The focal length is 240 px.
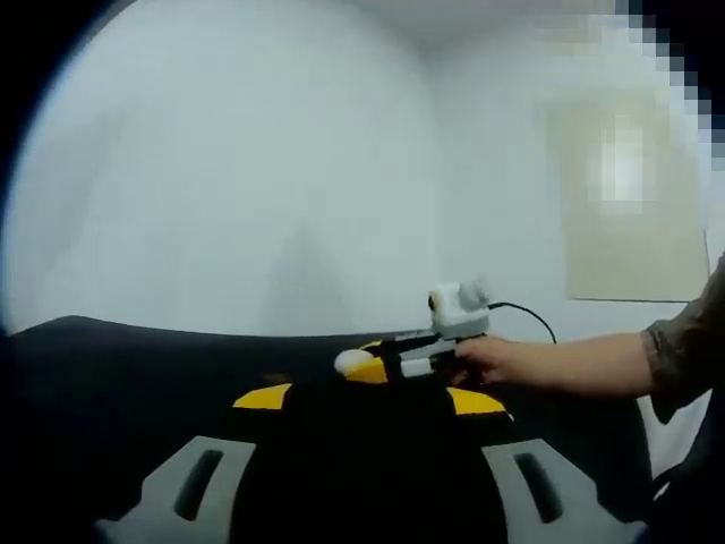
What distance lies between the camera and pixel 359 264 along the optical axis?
68.9 centimetres

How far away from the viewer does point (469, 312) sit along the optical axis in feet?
0.823

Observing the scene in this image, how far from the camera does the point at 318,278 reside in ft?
2.018

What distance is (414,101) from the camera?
0.816m

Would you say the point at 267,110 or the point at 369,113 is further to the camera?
the point at 369,113

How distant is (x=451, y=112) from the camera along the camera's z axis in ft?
2.724

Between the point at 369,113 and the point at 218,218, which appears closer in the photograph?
the point at 218,218

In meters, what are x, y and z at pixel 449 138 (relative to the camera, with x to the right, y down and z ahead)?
(0.335, -0.598, 0.849)

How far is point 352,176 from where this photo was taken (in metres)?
0.665

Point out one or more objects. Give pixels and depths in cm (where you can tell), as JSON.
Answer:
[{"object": "black cable", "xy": [528, 311]}, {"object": "table", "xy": [113, 374]}, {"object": "beige panel", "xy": [634, 227]}, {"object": "sleeve", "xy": [685, 351]}, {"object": "plain white wall", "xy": [227, 170], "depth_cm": 45.5}]

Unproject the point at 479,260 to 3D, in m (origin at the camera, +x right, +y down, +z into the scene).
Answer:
(0.378, -0.068, 0.764)

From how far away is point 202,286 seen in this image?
43.9 cm

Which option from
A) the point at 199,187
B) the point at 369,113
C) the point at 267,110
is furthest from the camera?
the point at 369,113

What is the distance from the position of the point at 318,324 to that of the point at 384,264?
27.5 cm

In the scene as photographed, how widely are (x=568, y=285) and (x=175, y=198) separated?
1.049 m

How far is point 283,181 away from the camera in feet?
1.792

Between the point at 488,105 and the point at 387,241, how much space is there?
0.729 m

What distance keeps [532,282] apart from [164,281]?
3.219 ft
